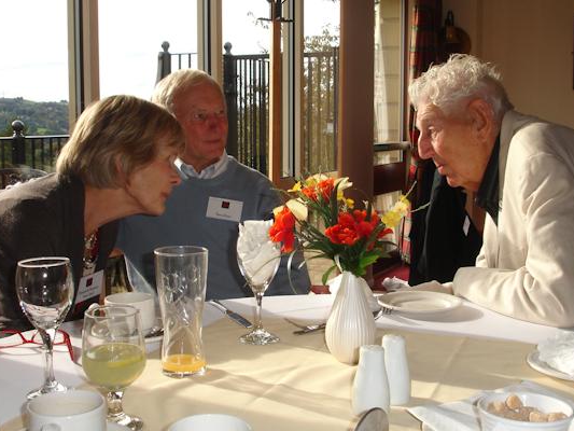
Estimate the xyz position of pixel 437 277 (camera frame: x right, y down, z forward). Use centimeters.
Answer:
(71, 29, 328)

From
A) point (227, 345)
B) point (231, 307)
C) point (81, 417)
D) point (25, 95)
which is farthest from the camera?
point (25, 95)

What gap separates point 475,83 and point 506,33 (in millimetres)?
5007

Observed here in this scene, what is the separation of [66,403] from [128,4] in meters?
2.93

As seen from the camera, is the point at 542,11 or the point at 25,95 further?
the point at 542,11

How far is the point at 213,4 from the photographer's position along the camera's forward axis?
392 cm

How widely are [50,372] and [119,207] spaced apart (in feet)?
3.09

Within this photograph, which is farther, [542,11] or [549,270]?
[542,11]

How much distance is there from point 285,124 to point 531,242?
3563 millimetres

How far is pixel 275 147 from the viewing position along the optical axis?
416cm

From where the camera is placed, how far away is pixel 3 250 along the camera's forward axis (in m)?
1.58

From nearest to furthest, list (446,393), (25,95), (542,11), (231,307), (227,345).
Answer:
(446,393) → (227,345) → (231,307) → (25,95) → (542,11)

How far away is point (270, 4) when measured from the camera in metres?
3.89

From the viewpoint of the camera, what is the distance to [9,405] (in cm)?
105

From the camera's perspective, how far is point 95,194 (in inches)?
76.8

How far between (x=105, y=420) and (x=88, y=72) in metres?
2.65

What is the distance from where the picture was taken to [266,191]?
8.26 ft

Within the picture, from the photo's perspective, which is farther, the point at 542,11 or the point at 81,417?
the point at 542,11

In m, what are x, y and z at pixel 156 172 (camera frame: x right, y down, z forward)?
(-0.38, -0.12, 2.01)

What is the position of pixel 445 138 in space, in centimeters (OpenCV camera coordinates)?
(49, -24, 218)

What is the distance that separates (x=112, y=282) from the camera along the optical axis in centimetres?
340

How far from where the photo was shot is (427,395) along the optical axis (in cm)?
111

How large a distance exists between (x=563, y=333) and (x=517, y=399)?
51 centimetres
